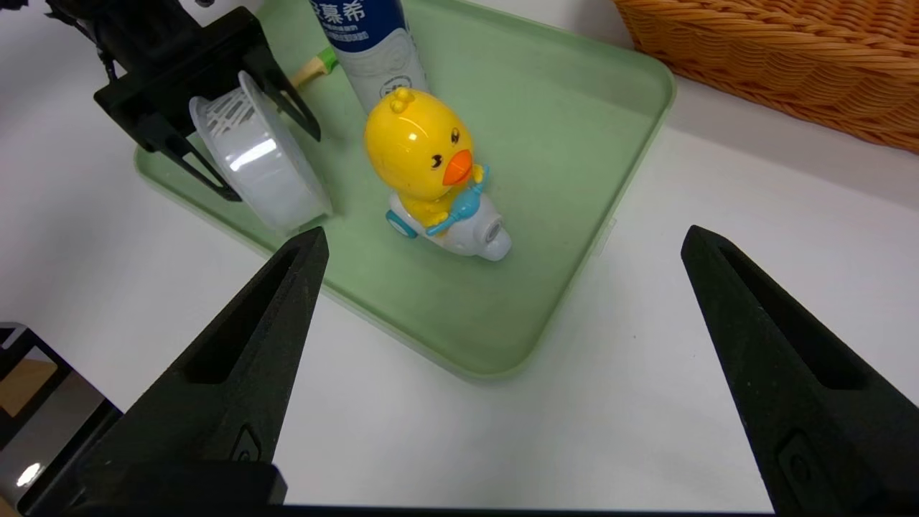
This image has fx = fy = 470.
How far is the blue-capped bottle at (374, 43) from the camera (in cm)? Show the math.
True size: about 4.5 cm
Edge pixels: (337, 57), (408, 31)
Size in the image = sqrt((408 - 337)^2 + (57 - 31)^2) = 76 px
Distance = focal length * true size / size in the image = 470 * 4.5 / 76 = 27.8 cm
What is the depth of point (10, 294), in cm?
37.5
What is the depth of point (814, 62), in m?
0.26
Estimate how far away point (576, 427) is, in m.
0.27
